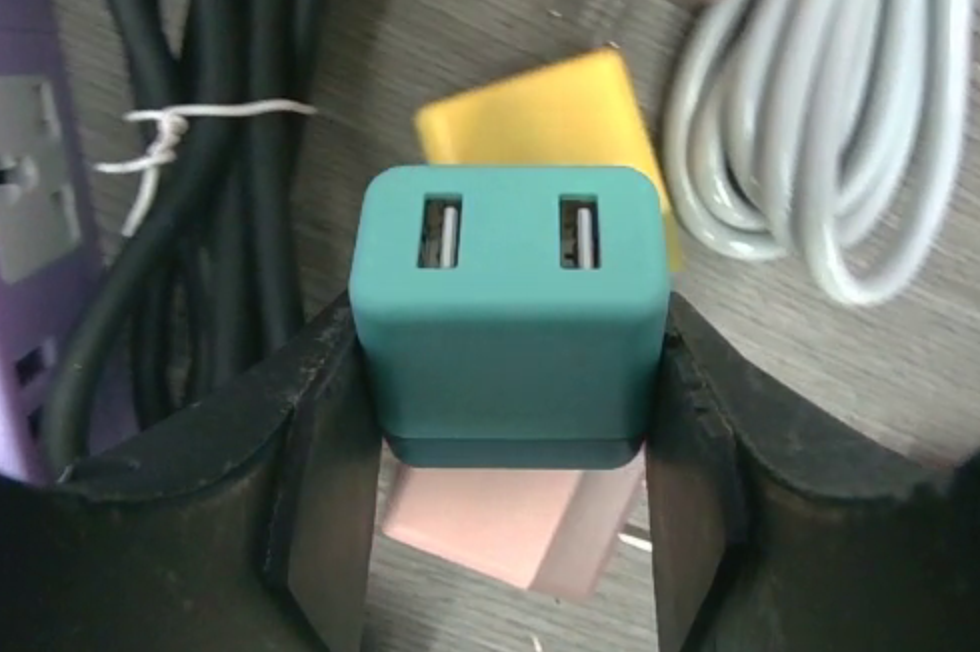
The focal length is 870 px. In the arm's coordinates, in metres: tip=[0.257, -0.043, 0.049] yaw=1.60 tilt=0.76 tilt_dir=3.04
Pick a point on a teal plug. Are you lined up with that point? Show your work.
Teal plug: pixel (513, 259)
Where the gripper would land if it went straight down: (507, 317)
Offset right in the picture ~ -0.004 m
Offset up in the picture ~ 0.017 m
Picture right, in the arm's axes = (cos(yaw), sin(yaw)) = (cos(1.60), sin(1.60)) = (-0.029, 1.000)
Picture up, in the arm's axes = (-sin(yaw), cos(yaw)) = (-1.000, -0.029)
Move = offset right * picture right + offset up * picture up = -0.004 * (-0.029, 1.000) + 0.017 * (-1.000, -0.029) = (-0.017, -0.004) m
Goal = tip + move = (0.257, -0.043) + (-0.017, -0.004) = (0.240, -0.047) m
Length of the move = sqrt((-0.017)**2 + (-0.004)**2) = 0.017 m
Lined up (within 0.02 m)? 0.017 < 0.02, so yes
